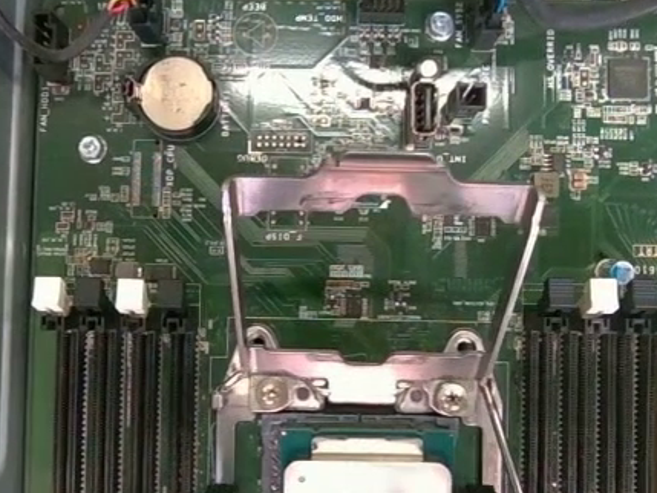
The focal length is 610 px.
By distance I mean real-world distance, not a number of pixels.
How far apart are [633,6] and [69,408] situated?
0.182 m

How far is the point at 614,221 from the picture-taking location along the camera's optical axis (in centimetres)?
16.6

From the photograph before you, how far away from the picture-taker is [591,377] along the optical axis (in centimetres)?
16.0

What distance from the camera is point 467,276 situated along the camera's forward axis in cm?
16.4

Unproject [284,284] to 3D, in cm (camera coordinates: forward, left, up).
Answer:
(16.3, 1.2, -1.0)

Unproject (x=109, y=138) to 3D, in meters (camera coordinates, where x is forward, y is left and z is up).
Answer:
(0.166, 0.060, 0.030)

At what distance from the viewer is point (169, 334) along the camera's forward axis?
0.511ft

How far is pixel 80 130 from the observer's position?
0.166 metres

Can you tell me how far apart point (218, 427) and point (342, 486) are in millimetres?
36

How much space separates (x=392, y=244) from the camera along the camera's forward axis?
0.165 metres

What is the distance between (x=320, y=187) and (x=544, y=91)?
0.221 ft

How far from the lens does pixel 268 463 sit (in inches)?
6.14

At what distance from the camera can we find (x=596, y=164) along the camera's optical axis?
16.7cm

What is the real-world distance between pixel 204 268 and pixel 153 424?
4.3 cm

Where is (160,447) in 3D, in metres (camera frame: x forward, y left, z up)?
(0.158, 0.045, -0.054)

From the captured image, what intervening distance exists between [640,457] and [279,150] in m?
0.126

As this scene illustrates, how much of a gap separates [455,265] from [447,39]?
62 millimetres

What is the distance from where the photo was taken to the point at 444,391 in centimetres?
15.6
